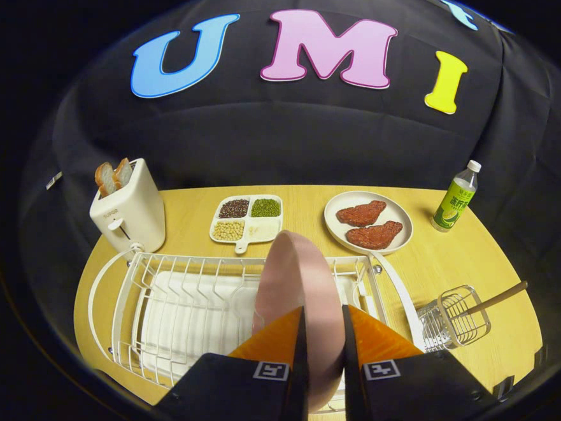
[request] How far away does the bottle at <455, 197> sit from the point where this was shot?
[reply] It's about 335 millimetres away.
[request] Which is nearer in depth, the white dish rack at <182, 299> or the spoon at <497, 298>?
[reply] The spoon sits closer.
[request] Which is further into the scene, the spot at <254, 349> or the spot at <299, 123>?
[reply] The spot at <299, 123> is further.
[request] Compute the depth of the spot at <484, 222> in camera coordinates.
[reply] Close to 605 millimetres.
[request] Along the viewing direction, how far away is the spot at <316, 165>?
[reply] 603 millimetres from the camera.
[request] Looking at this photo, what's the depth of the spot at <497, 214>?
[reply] I'd say 536 millimetres.
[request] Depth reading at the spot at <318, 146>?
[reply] It's roughly 561 millimetres from the lens.
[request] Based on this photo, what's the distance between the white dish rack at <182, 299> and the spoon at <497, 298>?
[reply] Straight line: 463 millimetres.
